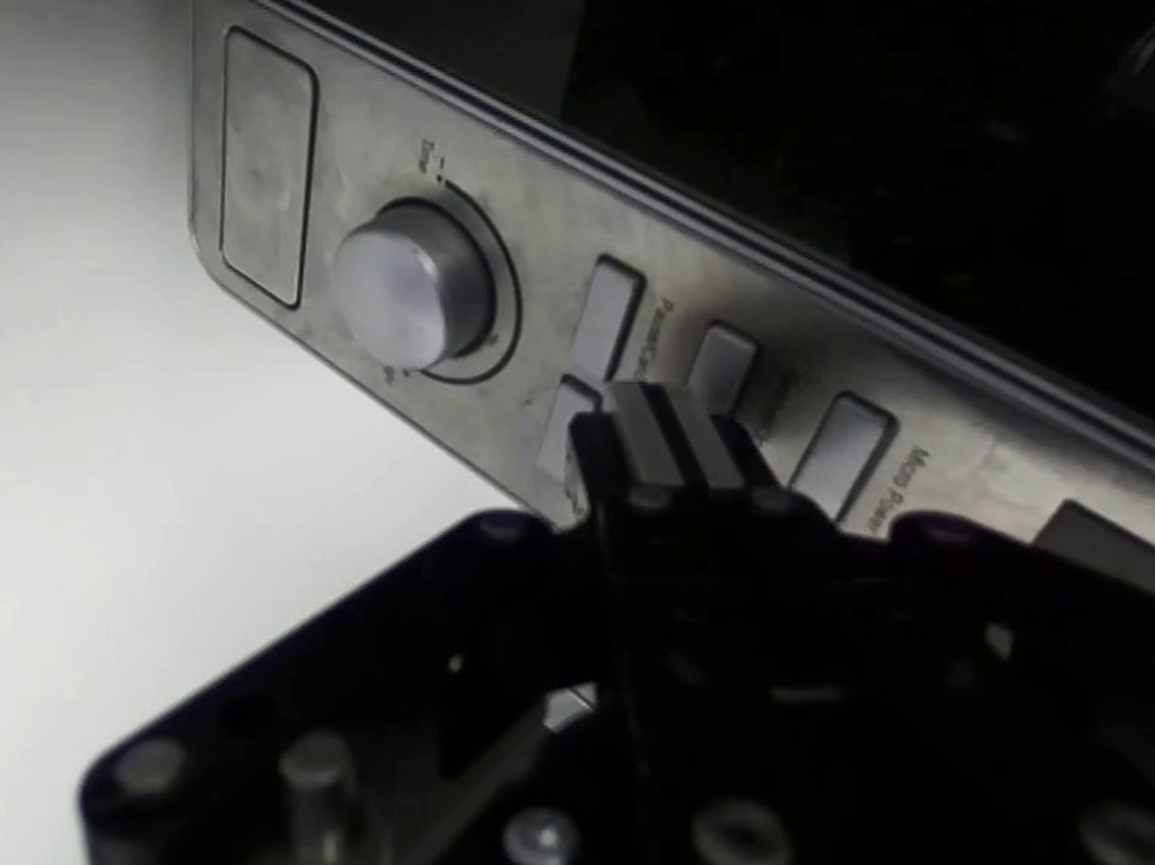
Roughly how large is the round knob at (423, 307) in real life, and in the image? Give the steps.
Real span ≈ 2.9 cm
Edge pixels: (378, 217), (448, 356)
Span in the image = √((448 - 378)² + (356 - 217)²) = 156 px
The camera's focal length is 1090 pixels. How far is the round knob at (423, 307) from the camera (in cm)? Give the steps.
Depth = focal length × real span / span in the image = 1090 × 2.9 / 156 = 20.3 cm
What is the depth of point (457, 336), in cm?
20.3
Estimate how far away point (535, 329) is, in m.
0.20
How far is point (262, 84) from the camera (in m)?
0.23
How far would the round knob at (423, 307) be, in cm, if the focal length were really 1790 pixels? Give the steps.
Depth = focal length × real span / span in the image = 1790 × 2.9 / 156 = 33.3 cm
